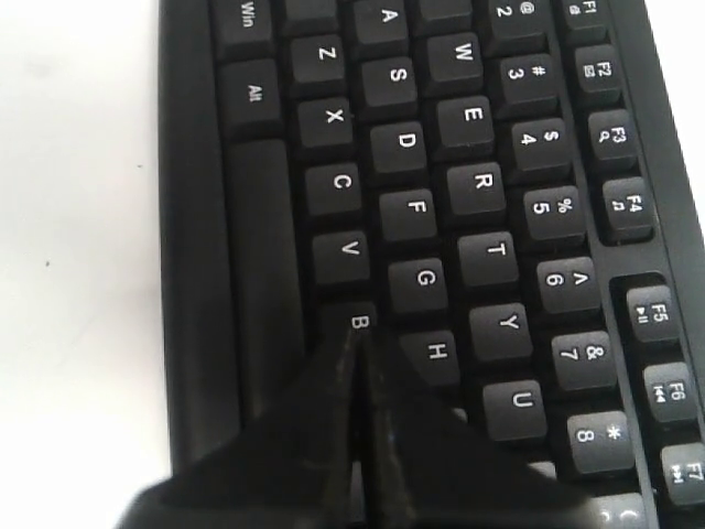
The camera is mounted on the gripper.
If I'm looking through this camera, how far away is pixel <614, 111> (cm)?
The camera's distance to pixel <614, 111> comes out to 15 centimetres.
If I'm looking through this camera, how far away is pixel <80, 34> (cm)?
The camera's distance to pixel <80, 34> comes out to 18 centimetres.
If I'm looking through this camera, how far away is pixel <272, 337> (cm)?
The camera's distance to pixel <272, 337> comes out to 14 centimetres.
